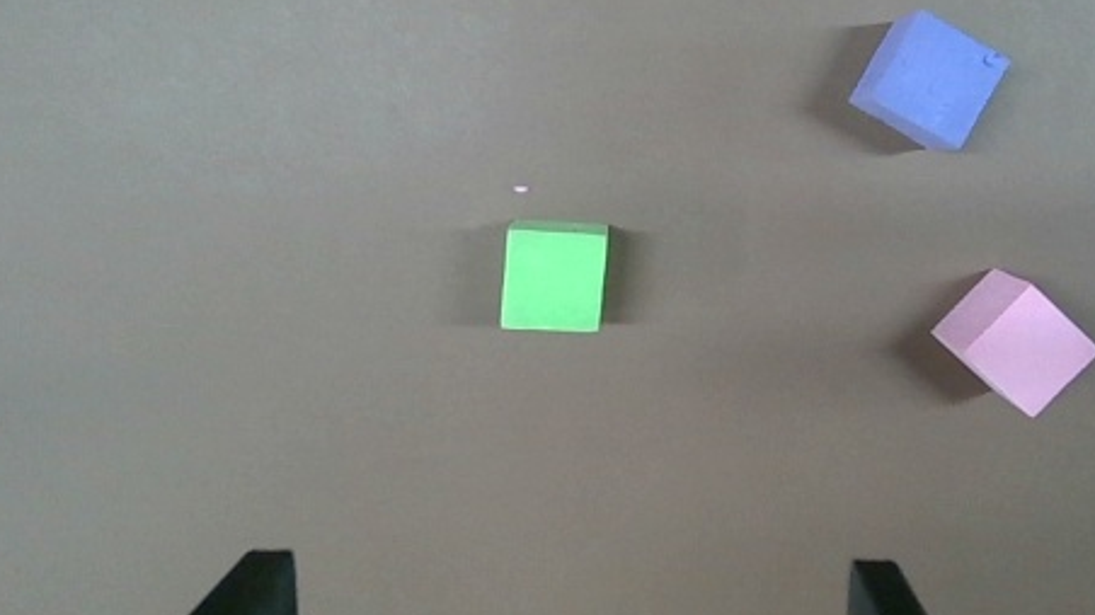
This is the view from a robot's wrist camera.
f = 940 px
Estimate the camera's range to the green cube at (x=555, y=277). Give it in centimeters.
approximately 56.2 centimeters

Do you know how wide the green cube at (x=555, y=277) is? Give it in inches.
approximately 2.5 inches

